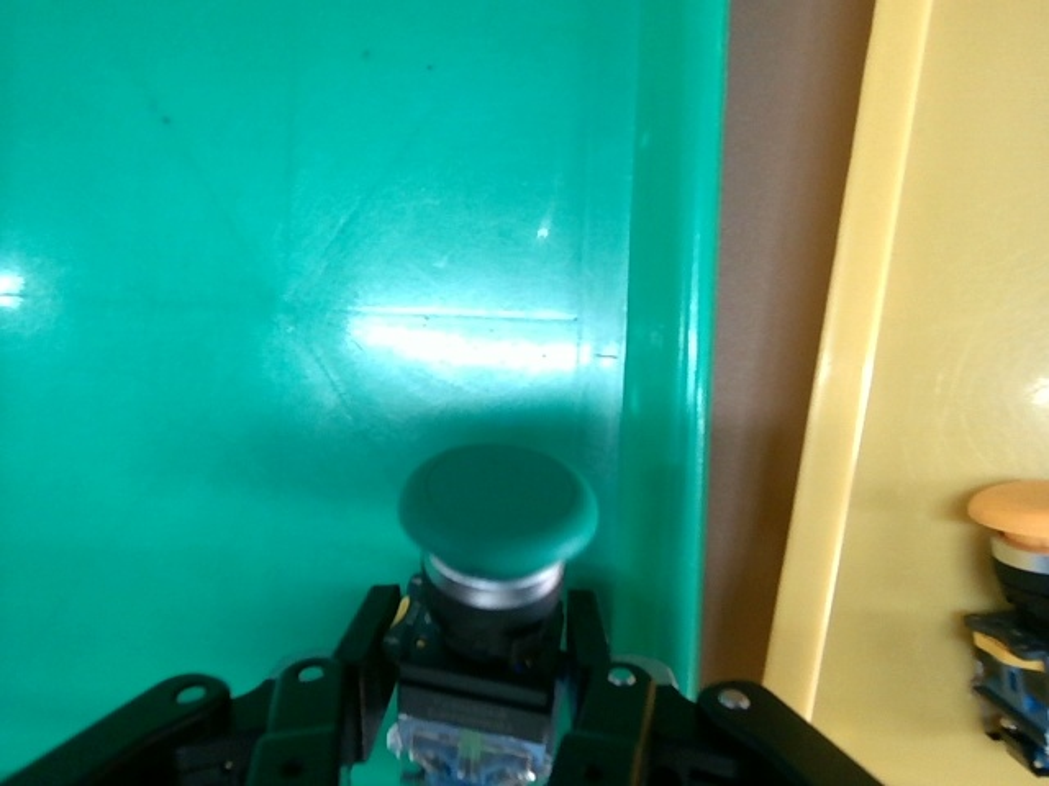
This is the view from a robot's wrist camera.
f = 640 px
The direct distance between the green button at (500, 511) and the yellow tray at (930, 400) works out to 14.2 cm.
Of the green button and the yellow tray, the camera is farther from the yellow tray.
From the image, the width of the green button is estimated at 4.2 cm.
